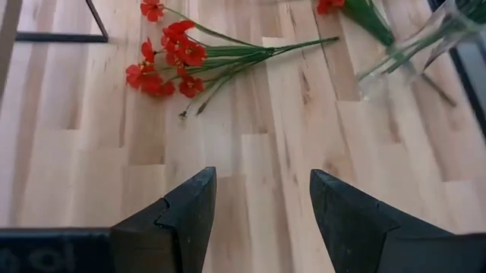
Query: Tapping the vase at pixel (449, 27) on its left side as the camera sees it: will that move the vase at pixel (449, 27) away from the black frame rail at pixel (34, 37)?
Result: yes
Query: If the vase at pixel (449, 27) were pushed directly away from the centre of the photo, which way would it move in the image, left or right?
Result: right
